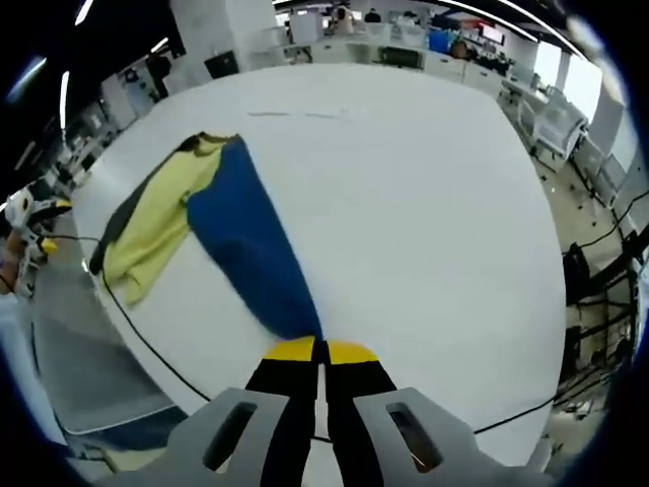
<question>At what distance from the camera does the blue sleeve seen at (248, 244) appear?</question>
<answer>9.4 in</answer>
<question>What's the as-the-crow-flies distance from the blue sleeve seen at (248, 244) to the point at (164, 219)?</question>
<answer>7.9 in</answer>
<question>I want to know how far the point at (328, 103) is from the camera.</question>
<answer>17.7 in</answer>
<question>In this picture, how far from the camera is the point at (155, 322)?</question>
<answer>8.4 in</answer>
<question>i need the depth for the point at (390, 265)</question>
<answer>8.8 in</answer>
